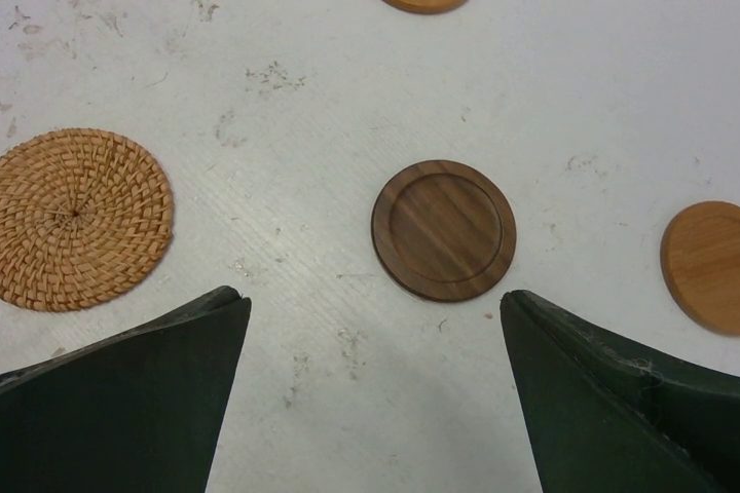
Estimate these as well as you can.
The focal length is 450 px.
**Question:** If the woven coaster at (68,218) swapped spots with whatever lies at the centre of the frame, would the woven coaster at (68,218) head left or right?
**Answer:** right

**Question:** After a quarter turn to the right, which edge would the woven coaster at (68,218) be closer to, the bottom or top?
**Answer:** top

